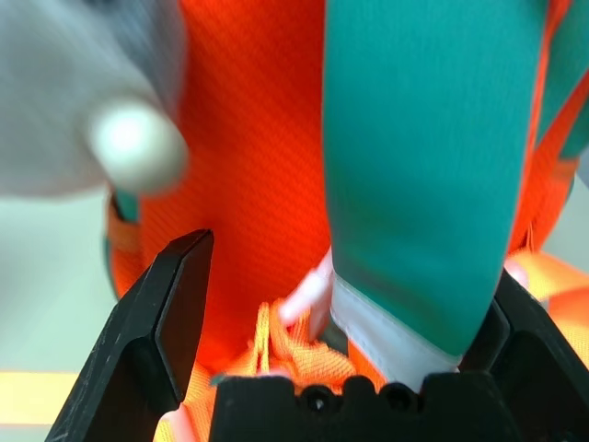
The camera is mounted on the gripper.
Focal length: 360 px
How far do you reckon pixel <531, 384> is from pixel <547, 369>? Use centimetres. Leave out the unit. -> 0.6
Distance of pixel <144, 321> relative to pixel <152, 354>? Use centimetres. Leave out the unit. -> 0.7
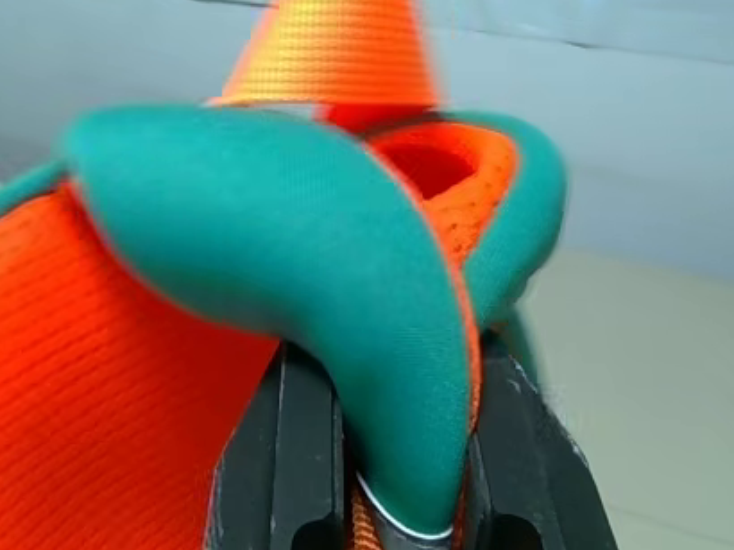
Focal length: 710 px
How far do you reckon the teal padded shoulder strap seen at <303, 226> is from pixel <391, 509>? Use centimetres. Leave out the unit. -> 4.0
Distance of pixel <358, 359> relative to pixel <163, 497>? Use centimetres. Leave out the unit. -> 5.8
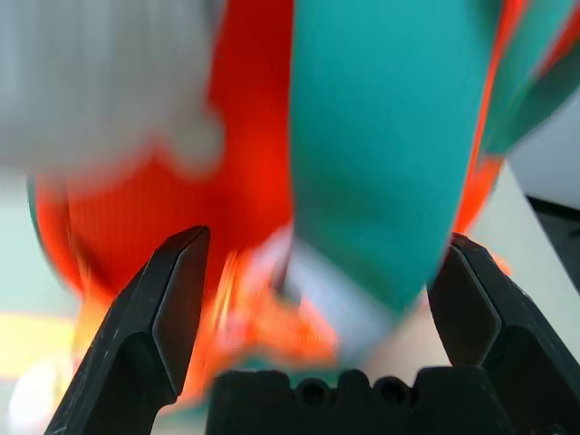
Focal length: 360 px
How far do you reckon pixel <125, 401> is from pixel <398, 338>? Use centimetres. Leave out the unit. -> 21.0
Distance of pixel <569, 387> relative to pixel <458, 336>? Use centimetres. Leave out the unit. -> 2.9
